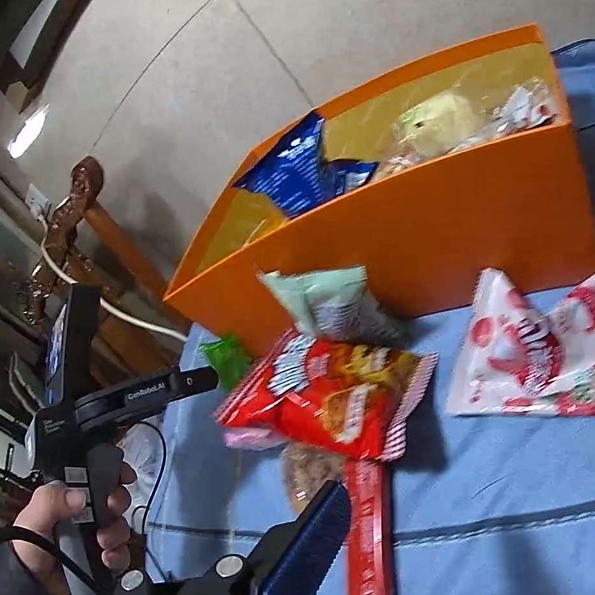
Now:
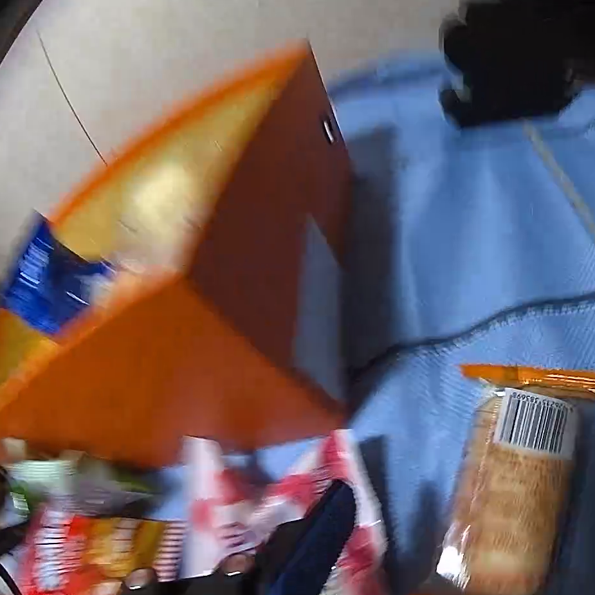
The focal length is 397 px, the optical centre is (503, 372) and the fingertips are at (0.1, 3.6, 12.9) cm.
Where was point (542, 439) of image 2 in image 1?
out of view
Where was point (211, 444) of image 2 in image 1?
[502, 273]
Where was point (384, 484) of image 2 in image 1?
out of view
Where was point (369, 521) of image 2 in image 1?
out of view
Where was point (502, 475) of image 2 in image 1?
out of view
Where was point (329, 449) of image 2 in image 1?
out of view
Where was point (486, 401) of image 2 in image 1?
out of view
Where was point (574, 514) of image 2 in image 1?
out of view
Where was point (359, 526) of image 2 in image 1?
out of view
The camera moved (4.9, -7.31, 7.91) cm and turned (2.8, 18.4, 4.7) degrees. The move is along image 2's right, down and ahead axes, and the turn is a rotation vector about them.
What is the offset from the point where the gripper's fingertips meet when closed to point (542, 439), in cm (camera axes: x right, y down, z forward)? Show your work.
Same point in image 1: out of view, so can't triangulate
Depth by eye: about 13.5 cm
Right of the camera = (x - centre x) * depth / focal length = (542 - 503) * 13.5 / 397 = 1.3 cm
Down from the camera = (y - centre y) * depth / focal length = (439 - 372) * 13.5 / 397 = 2.3 cm
Offset = (right, down, depth) - fingertips = (1.3, 2.3, 13.5) - (0.1, 3.6, 12.9) = (1.2, -1.3, 0.6) cm
Is that point where the fingertips would close? maybe
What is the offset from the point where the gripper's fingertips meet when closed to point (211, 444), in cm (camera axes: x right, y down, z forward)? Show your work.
Same point in image 1: (502, 273)
Lens distortion: too large to triangulate
Depth by eye: about 13.7 cm
Right of the camera: about -12.8 cm
Down from the camera: about 3.2 cm
Offset = (right, down, depth) - fingertips = (-12.8, 3.2, 13.7) - (0.1, 3.6, 12.9) = (-12.9, -0.4, 0.8) cm
Is that point where the fingertips would close? no
